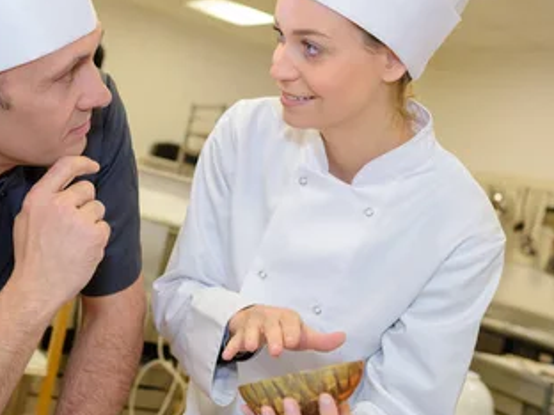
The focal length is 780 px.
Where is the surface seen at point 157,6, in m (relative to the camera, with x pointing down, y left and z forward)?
(-2.12, 1.26, 8.04)

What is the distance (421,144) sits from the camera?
1.32 m

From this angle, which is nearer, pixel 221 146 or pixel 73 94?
pixel 73 94

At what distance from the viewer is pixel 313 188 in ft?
4.40

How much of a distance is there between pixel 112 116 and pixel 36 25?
0.91ft

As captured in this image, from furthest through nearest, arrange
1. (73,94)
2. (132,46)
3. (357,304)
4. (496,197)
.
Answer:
(132,46) > (496,197) > (357,304) > (73,94)

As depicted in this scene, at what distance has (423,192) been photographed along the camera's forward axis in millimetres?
1297

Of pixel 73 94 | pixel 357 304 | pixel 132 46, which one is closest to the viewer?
pixel 73 94

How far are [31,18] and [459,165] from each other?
729 mm

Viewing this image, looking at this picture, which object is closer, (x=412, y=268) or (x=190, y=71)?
(x=412, y=268)

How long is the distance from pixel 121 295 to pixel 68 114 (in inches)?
14.8

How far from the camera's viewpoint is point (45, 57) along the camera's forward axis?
43.0 inches

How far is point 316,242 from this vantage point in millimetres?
1311

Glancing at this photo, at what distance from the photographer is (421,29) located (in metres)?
1.30

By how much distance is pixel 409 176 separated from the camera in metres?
1.31

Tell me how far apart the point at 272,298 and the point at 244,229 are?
14cm

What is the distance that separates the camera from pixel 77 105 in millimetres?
1100

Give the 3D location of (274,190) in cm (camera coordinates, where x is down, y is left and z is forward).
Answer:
(-3, 1, 137)

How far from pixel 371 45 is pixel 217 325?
19.9 inches

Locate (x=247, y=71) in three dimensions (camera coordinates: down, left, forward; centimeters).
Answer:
(-159, 34, 913)

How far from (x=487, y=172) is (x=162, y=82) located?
3.65 metres

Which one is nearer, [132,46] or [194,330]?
[194,330]

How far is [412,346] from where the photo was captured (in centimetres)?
124
